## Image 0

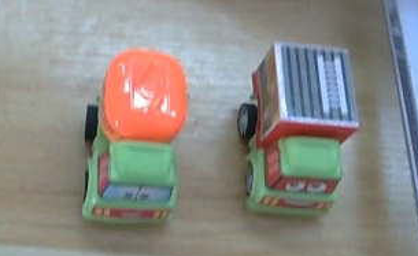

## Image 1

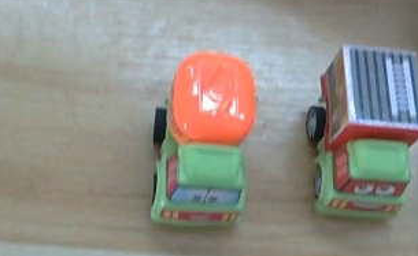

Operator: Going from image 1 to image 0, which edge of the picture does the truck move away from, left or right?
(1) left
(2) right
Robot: 2
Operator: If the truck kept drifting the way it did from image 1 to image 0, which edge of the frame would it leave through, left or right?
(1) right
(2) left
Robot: 2
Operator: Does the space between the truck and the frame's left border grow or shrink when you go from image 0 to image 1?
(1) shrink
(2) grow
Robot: 2
